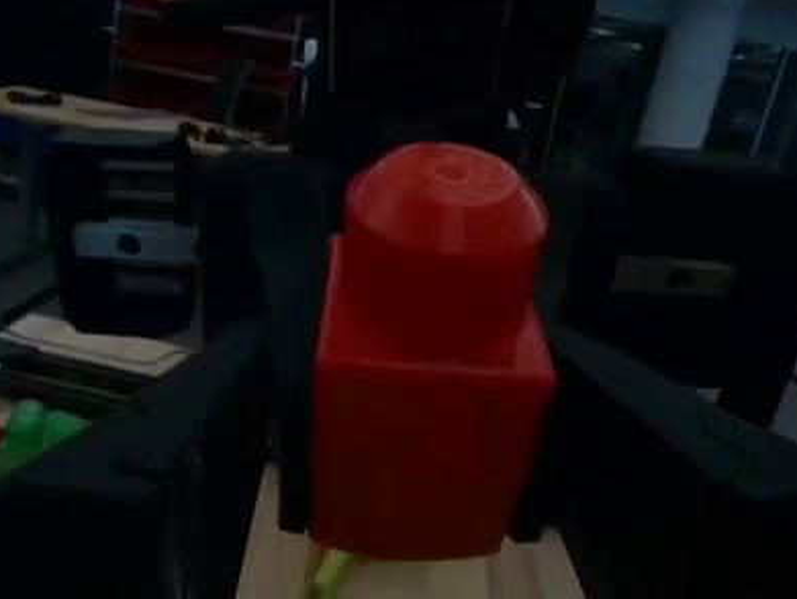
The range from the camera to the red block near (x=434, y=375) is 8 centimetres.
